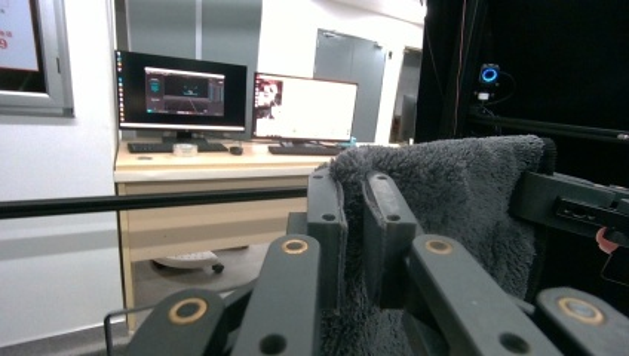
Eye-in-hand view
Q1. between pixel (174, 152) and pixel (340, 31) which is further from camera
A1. pixel (340, 31)

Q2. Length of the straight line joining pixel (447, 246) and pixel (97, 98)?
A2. 132 cm

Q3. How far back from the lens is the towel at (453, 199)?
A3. 14 cm

